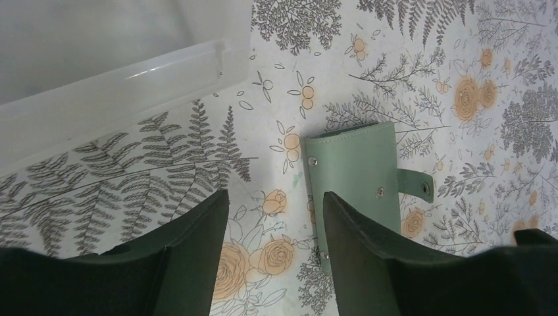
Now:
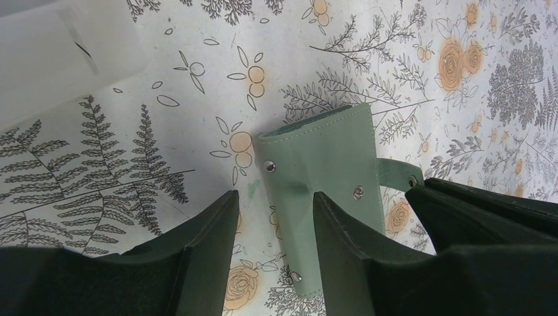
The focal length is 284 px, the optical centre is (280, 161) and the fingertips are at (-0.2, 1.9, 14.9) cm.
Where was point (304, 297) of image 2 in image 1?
[329, 275]
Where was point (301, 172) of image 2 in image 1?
[335, 170]
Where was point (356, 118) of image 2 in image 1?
[382, 133]
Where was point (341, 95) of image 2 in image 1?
[371, 114]
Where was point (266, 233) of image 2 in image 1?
[304, 216]
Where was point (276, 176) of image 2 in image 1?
[316, 170]
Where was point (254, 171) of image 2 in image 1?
[299, 165]
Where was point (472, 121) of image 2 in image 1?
[485, 149]
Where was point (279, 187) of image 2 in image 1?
[317, 180]
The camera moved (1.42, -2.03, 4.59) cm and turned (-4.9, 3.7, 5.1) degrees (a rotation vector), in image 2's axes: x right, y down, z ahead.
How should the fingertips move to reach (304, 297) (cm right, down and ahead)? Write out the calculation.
Same point in image 1: (329, 275)
Lens distortion: small
Corrected for the turn = (329, 275) rotated by (4.9, -3.7, -5.1) degrees = (318, 243)
Shift in y = 243 − 297 = -54 px
Pixels from centre = 243 − 161 = 82 px
Depth = (focal length × move down − pixels from centre × move ahead) / shift = (284 × (-2.03) − 82 × 4.59) / (-54) = (-576.52 − 376.38) / (-54) = -952.9 / (-54) = 17.6 cm
Right of the camera = (x − centre x) × depth / focal length = (304 − 280) × 17.6 / 284 = 1.5 cm
Down from the camera = (y − centre y) × depth / focal length = (297 − 161) × 17.6 / 284 = 8.4 cm
From the fingertips = (right, down, depth) − fingertips = (1.5, 8.4, 17.6) − (-0.2, 1.9, 14.9) = (1.7, 6.5, 2.7) cm
Would closing now pinch that exact spot? no
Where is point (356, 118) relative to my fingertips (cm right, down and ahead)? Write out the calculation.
Same point in image 1: (382, 133)
Lens distortion: small
Corrected for the turn = (382, 133) rotated by (4.9, -3.7, -5.1) degrees = (359, 101)
Shift in y = 101 − 118 = -17 px
Pixels from centre = 101 − 161 = -60 px
Depth = (focal length × move down − pixels from centre × move ahead) / shift = (284 × (-2.03) − (-60) × 4.59) / (-17) = (-576.52 − (-275.4)) / (-17) = -301.12 / (-17) = 17.7 cm
Right of the camera = (x − centre x) × depth / focal length = (356 − 280) × 17.7 / 284 = 4.7 cm
Down from the camera = (y − centre y) × depth / focal length = (118 − 161) × 17.7 / 284 = -2.7 cm
From the fingertips = (right, down, depth) − fingertips = (4.7, -2.7, 17.7) − (-0.2, 1.9, 14.9) = (4.9, -4.6, 2.8) cm
Would closing now pinch that exact spot? no
